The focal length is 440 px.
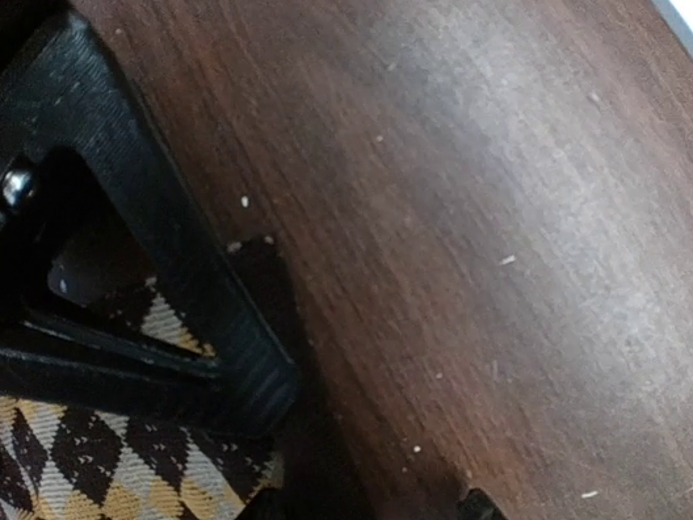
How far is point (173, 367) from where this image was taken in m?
0.079

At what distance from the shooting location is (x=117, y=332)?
84mm

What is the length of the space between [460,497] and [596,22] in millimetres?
124

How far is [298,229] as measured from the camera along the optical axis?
10.4 cm

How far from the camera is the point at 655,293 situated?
87 millimetres

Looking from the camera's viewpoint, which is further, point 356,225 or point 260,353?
point 356,225

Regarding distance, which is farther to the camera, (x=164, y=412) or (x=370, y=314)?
(x=370, y=314)

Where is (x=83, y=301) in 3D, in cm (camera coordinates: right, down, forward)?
(-8.0, 1.2, 11.7)

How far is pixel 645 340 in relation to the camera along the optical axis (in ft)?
0.287

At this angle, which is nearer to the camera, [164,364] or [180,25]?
[164,364]

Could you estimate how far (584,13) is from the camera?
0.089 metres

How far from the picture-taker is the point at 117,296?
0.111 meters

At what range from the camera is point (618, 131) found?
0.088 m

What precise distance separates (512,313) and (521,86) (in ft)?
0.174

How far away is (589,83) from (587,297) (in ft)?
0.168

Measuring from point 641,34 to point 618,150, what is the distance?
1.33 inches

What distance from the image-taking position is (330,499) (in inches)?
4.08

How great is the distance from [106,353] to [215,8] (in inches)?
3.73

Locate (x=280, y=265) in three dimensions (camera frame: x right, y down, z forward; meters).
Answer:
(-0.016, 0.001, 0.105)

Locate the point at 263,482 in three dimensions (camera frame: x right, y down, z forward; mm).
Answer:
(-21, 55, 100)
